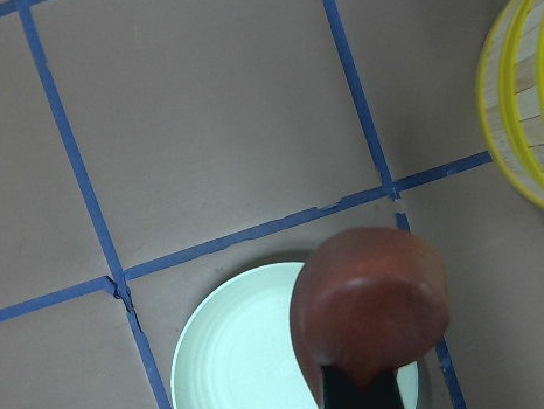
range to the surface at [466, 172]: 17 inches
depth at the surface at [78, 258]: 19 inches
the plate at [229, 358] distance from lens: 18 inches
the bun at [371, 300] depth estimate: 6 inches
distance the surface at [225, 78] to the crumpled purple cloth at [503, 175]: crumpled purple cloth not visible
